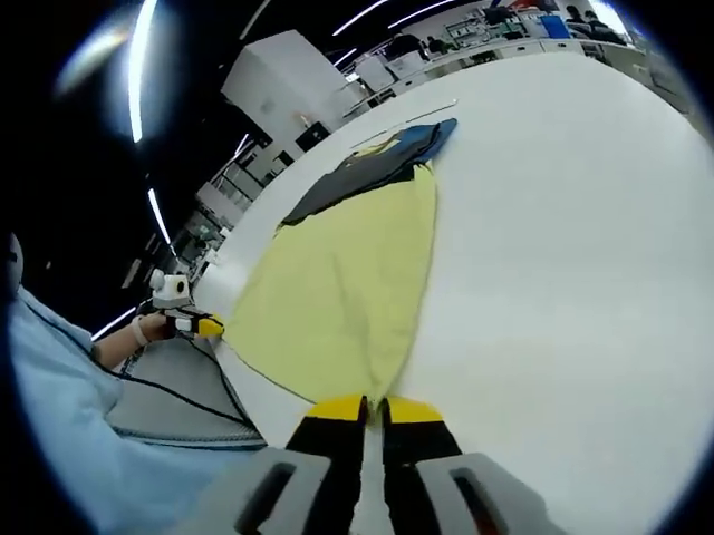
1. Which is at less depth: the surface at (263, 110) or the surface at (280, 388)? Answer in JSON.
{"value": "surface at (280, 388)"}
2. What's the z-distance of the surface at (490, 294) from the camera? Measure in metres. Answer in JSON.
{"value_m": 0.114}
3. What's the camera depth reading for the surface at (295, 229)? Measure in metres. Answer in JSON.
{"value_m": 0.381}
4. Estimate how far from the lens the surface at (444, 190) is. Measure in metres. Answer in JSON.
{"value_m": 0.193}
